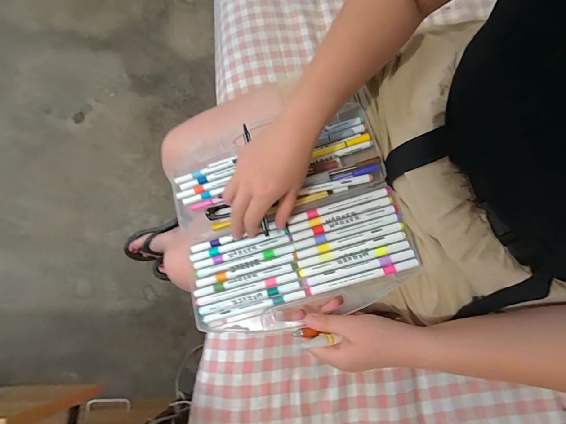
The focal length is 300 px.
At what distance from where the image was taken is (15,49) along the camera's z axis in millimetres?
1079

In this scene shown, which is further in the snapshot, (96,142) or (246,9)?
(96,142)

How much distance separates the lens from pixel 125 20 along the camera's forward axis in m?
1.095

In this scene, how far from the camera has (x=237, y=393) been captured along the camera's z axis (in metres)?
0.410

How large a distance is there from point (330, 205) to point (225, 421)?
31.9 cm

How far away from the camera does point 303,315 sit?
0.364 metres

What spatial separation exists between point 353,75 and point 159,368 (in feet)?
2.818

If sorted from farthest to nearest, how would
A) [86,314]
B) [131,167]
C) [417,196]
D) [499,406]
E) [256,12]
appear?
[131,167], [86,314], [256,12], [499,406], [417,196]

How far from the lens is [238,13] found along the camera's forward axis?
1.891 ft

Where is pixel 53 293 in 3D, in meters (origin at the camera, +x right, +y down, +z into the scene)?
(-0.671, 0.240, 0.880)

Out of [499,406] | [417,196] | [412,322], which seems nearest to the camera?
[417,196]

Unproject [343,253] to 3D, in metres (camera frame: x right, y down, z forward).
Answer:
(0.074, 0.051, 0.365)

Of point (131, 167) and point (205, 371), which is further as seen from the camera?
point (131, 167)

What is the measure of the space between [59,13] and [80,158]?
2.105ft

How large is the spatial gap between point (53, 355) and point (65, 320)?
0.089 m

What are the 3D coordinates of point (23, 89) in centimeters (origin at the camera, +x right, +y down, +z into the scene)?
(-94.6, -44.6, 109.6)

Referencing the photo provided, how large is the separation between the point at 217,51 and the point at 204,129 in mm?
265

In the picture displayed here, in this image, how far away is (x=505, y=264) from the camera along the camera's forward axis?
30.6 centimetres

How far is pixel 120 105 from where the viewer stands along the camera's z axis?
1.037 meters

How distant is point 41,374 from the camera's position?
791 mm

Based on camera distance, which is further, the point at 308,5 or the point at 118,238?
the point at 118,238

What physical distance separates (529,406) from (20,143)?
1.406 m

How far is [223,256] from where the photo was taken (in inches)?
15.37
